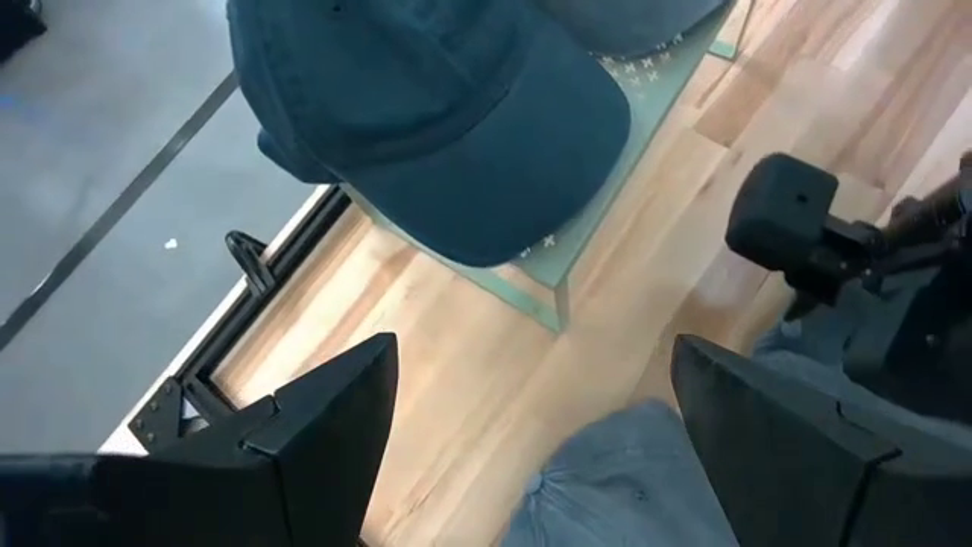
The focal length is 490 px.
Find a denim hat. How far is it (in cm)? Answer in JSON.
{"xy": [433, 101], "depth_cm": 24.6}
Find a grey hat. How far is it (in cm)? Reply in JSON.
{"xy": [618, 493], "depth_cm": 32.0}
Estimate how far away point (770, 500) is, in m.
0.07
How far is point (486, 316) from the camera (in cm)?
44.9
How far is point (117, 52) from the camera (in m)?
1.92
